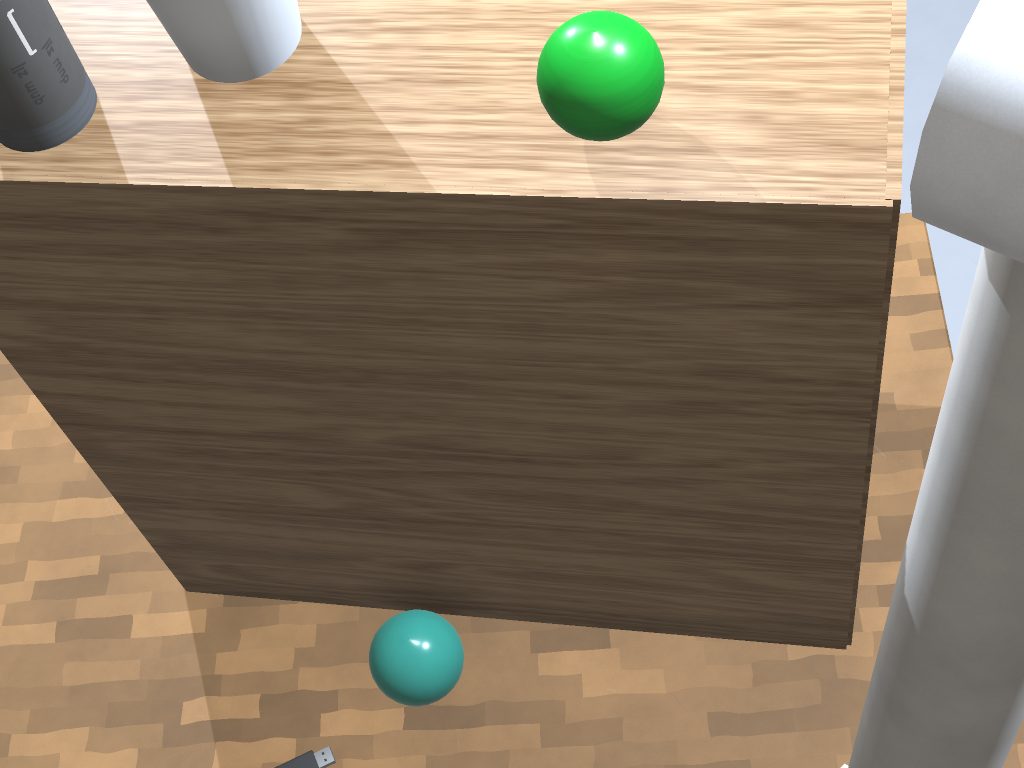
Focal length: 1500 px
Between point (x=341, y=692) and point (x=708, y=210), the nearer to the camera turns out to be point (x=708, y=210).
The distance separating point (x=378, y=538) and the ball at (x=600, y=75) is roughly 18 in.
Point (x=341, y=692) and point (x=47, y=426) are 14 in apart.
A string stretched from point (x=782, y=141) to point (x=402, y=686) would measure 20 in.
